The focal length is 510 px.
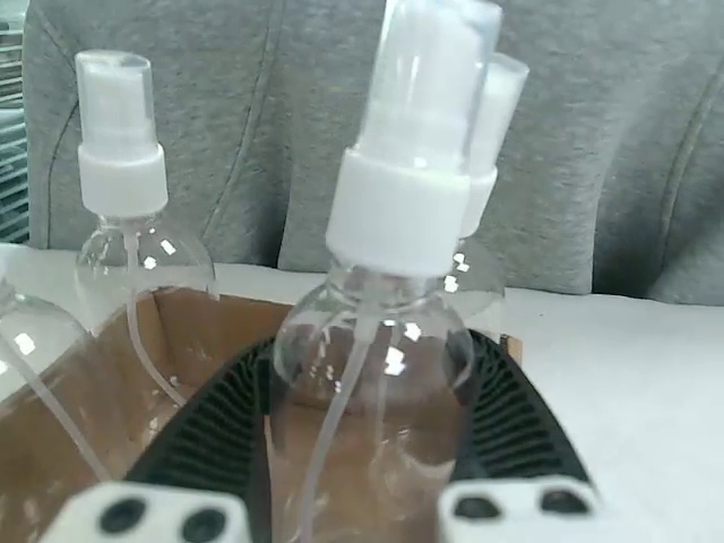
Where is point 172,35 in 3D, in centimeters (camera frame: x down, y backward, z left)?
(-13.0, -28.2, 10.9)

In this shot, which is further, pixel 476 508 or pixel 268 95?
pixel 268 95

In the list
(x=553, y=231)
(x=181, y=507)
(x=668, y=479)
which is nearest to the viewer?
(x=181, y=507)

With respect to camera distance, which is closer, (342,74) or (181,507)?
(181,507)

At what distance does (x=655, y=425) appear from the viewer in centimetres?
23.6

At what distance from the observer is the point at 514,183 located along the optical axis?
0.276 metres

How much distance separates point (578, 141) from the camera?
0.864 feet

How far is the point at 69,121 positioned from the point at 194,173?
92 millimetres

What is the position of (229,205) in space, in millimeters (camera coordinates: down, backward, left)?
(-43, -329, 92)

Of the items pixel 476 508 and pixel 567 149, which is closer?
pixel 476 508

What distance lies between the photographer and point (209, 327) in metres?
0.202

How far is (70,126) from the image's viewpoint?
13.13 inches

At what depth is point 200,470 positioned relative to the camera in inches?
3.39

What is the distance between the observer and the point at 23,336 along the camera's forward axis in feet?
0.429

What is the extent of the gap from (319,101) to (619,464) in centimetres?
22.2

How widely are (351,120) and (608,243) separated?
169mm

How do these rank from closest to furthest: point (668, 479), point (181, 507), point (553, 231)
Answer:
point (181, 507) < point (668, 479) < point (553, 231)

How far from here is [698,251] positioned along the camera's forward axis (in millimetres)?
294

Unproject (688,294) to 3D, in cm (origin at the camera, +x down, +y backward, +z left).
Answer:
(1.3, -30.4, -18.8)

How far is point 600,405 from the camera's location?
0.815 feet

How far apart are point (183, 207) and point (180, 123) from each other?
54mm

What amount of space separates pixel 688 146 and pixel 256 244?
25.9cm

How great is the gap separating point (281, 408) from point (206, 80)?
0.776ft
